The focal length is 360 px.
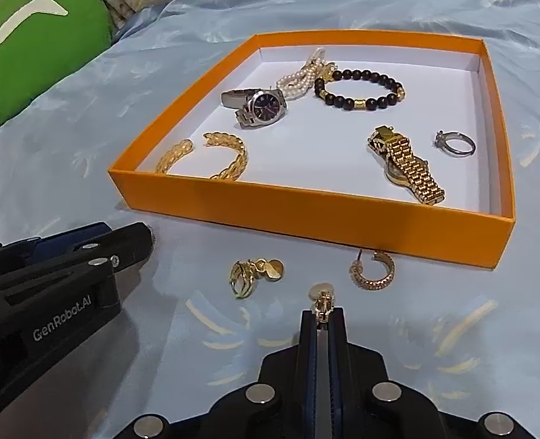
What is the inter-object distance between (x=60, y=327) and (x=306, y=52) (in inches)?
11.71

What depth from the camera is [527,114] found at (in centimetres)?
19.8

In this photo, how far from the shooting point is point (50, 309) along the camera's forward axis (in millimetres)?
88

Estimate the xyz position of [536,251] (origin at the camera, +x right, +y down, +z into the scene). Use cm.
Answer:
(12.0, 1.4, 13.0)

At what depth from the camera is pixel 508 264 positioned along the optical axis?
13.1 centimetres

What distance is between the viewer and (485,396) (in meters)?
0.098

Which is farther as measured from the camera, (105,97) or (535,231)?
(105,97)

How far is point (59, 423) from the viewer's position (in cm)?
12.4

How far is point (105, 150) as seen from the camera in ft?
0.922

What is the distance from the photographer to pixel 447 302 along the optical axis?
0.128 metres

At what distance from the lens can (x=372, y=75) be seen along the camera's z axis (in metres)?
0.258

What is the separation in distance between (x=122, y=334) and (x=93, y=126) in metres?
0.256

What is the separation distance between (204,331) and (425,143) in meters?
0.161

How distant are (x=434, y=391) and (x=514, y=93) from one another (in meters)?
0.235

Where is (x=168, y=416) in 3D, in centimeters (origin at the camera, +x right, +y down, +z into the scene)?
(-4.2, 7.5, 12.1)

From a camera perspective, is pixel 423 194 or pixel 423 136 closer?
pixel 423 194

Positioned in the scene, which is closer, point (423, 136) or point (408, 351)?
point (408, 351)

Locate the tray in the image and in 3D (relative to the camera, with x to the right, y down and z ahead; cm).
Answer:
(321,216), at (2.2, -0.1, 15.0)
